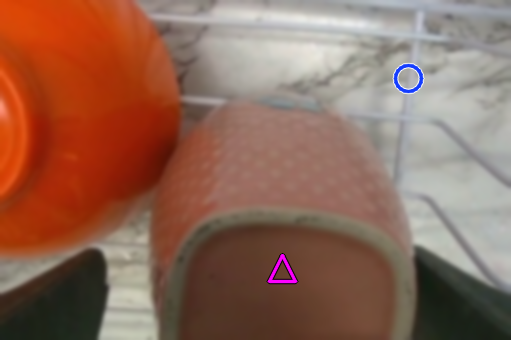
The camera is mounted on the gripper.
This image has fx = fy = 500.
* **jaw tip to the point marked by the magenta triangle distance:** 5.6 cm.
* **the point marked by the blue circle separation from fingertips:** 11.7 cm.
